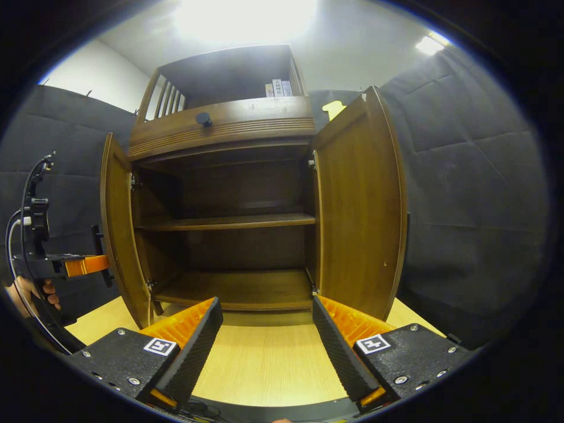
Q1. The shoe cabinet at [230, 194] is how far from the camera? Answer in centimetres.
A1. It's about 72cm away.

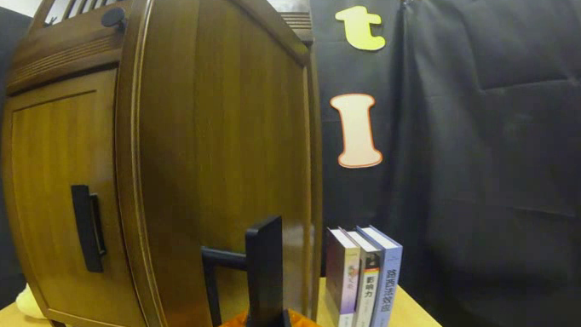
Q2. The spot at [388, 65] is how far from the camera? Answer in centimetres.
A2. It's about 105cm away.

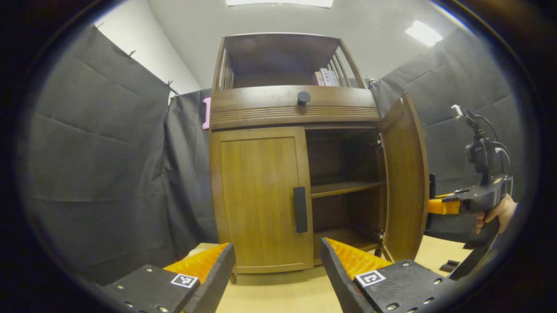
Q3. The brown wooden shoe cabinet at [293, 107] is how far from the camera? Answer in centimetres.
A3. It's about 34cm away.

